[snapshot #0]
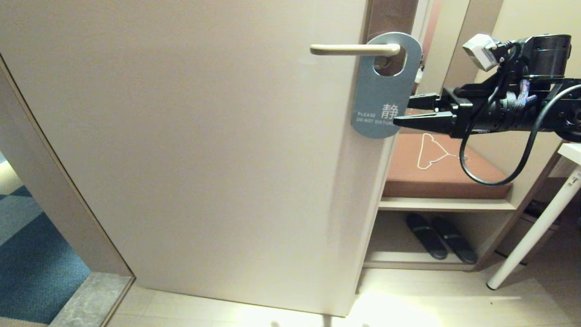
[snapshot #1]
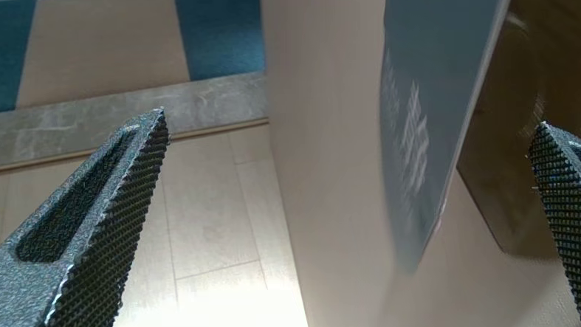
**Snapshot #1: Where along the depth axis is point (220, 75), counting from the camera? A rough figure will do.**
1.6 m

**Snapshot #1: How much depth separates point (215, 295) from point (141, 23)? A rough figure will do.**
0.7 m

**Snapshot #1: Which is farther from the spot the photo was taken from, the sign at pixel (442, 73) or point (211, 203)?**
point (211, 203)

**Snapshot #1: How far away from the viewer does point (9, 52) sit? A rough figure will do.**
1.7 m

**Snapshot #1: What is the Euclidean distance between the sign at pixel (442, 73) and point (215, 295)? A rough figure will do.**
1.0 m

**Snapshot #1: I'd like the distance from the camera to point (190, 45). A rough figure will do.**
1.7 m

